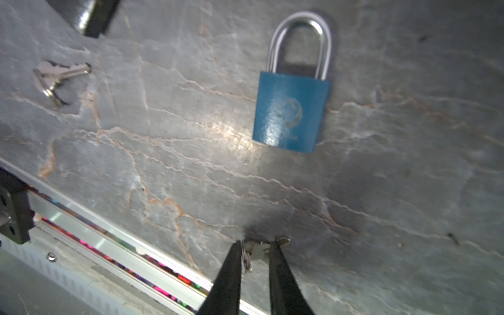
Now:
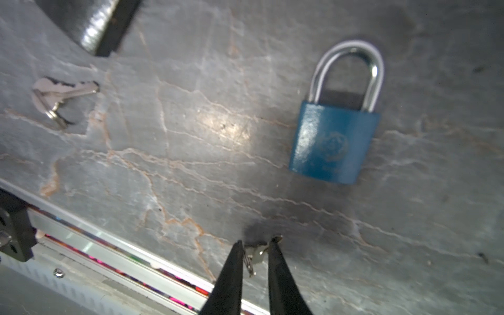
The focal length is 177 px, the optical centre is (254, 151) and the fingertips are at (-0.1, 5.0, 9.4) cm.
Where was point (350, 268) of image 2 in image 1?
[322, 252]
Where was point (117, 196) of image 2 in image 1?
[105, 175]
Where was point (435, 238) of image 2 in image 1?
[402, 217]
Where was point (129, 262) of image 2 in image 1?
[117, 248]
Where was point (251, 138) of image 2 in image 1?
[222, 114]
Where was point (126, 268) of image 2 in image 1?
[114, 254]
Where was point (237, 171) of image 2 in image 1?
[211, 147]
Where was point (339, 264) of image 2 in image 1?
[311, 247]
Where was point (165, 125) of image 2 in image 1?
[147, 102]
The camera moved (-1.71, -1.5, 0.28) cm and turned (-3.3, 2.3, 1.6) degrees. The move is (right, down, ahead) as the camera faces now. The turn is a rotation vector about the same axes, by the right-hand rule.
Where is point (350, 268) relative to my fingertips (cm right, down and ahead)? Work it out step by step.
Match in image 1: (322, 252)
Lens distortion: small
Without the rotation = (322, 252) rotated by (3.3, -2.3, -1.6) degrees = (315, 236)
Disparity in x = 315 - 350 = -35 px
Pixels from centre = 315 - 254 = 61 px
Depth = (focal length · move right - pixels from centre · move ahead) / disparity = (177 · (-1.71) - 61 · 0.28) / (-35) = (-302.67 - 17.08) / (-35) = -319.75 / (-35) = 9.1 cm
Right of the camera ≈ 4.9 cm
Down from the camera ≈ 5.7 cm
From the fingertips = (right, down, depth) - fingertips = (4.9, 5.7, 9.1) - (-0.1, 5.0, 9.4) = (5.0, 0.7, -0.3) cm
Between the fingers? no
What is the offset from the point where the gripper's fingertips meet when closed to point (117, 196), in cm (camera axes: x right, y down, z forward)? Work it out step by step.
Match in image 1: (105, 175)
Lens distortion: small
Without the rotation = (105, 175) rotated by (3.3, -2.3, -1.6) degrees = (94, 170)
Disparity in y = 170 - 196 = -26 px
Pixels from centre = 170 - 151 = 19 px
Depth = (focal length · move down - pixels from centre · move ahead) / disparity = (177 · (-1.5) - 19 · 0.28) / (-26) = (-265.5 - 5.32) / (-26) = -270.82 / (-26) = 10.4 cm
Right of the camera ≈ -8.1 cm
Down from the camera ≈ 2.5 cm
From the fingertips = (right, down, depth) - fingertips = (-8.1, 2.5, 10.4) - (-0.1, 5.0, 9.4) = (-8.0, -2.5, 1.0) cm
Between the fingers? no
